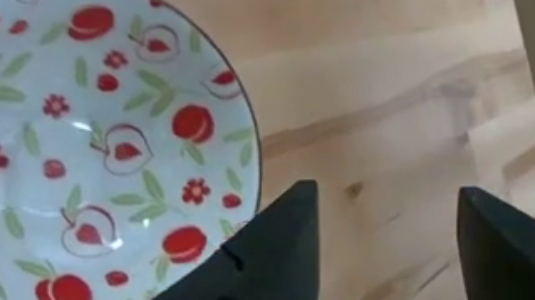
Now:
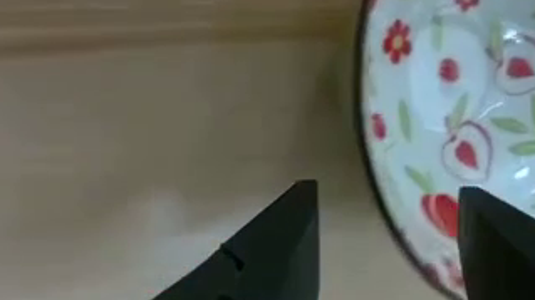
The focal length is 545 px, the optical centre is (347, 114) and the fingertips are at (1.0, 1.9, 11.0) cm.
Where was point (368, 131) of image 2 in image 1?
out of view
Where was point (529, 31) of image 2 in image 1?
[125, 120]
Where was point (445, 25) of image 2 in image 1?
[39, 134]
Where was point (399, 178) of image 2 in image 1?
[8, 274]
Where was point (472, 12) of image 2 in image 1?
[65, 117]
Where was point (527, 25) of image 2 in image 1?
[122, 117]
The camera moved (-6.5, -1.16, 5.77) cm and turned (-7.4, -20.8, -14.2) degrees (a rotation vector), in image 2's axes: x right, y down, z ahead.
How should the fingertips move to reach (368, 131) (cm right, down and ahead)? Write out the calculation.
Same point in image 1: out of view, so can't triangulate
Depth by eye ≈ 11.0 cm
Right of the camera = (x - centre x) · depth / focal length = (368 - 347) · 11.0 / 545 = 0.4 cm
Down from the camera = (y - centre y) · depth / focal length = (131 - 114) · 11.0 / 545 = 0.3 cm
From the fingertips = (right, down, depth) - fingertips = (0.4, 0.3, 11.0) - (1.0, 1.9, 11.0) = (-0.6, -1.6, 0.0) cm
Between the fingers? maybe
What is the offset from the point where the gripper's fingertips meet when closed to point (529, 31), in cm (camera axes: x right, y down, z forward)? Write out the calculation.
Same point in image 1: (125, 120)
Lens distortion: small
Without the rotation = (125, 120) rotated by (7.4, 20.8, 14.2) degrees = (345, 24)
Disparity in x = 345 - 529 = -184 px
Pixels from centre = 345 - 347 = -2 px
Depth = (focal length · move right - pixels from centre · move ahead) / disparity = (545 · (-6.5) - (-2) · 5.77) / (-184) = (-3542.5 - (-11.54)) / (-184) = -3530.96 / (-184) = 19.2 cm
Right of the camera = (x - centre x) · depth / focal length = (529 - 347) · 19.2 / 545 = 6.4 cm
Down from the camera = (y - centre y) · depth / focal length = (31 - 114) · 19.2 / 545 = -2.9 cm
From the fingertips = (right, down, depth) - fingertips = (6.4, -2.9, 19.2) - (1.0, 1.9, 11.0) = (5.4, -4.8, 8.2) cm
Between the fingers? no
